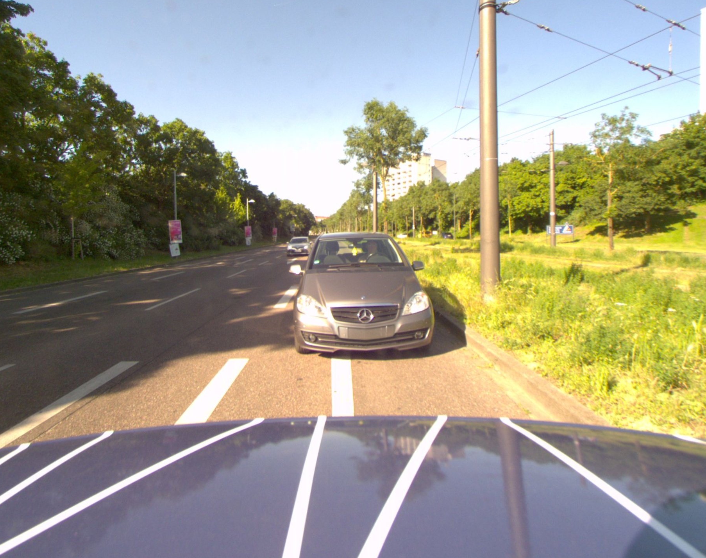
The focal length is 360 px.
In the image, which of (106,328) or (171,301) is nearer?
(106,328)

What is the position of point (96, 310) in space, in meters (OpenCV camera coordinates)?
(-6.27, 0.78, 8.25)

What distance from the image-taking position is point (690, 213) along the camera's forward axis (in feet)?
126

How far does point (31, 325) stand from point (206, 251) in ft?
91.2

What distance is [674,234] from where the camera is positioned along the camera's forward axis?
117ft

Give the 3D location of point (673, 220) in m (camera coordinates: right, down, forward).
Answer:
(31.69, -6.10, 38.18)

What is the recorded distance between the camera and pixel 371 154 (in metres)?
19.9

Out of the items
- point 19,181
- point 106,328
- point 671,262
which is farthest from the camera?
point 19,181

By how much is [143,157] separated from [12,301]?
1806cm

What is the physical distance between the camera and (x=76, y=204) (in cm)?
1671

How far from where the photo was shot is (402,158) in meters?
16.9

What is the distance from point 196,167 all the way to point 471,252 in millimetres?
22112

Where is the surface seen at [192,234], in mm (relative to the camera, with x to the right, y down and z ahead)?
(-15580, -4248, 32561)

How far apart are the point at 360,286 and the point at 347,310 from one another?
18.9 inches

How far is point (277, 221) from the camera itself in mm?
73552

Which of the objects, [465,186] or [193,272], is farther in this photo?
[465,186]

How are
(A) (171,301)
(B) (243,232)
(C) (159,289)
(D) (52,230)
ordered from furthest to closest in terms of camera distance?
(B) (243,232) > (D) (52,230) > (C) (159,289) > (A) (171,301)

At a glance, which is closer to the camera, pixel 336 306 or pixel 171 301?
pixel 336 306

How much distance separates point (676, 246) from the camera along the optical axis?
3234 cm

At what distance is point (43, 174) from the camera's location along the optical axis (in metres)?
17.9

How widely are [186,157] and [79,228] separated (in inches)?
387

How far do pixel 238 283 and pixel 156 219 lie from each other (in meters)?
19.4

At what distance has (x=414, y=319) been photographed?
4.51m
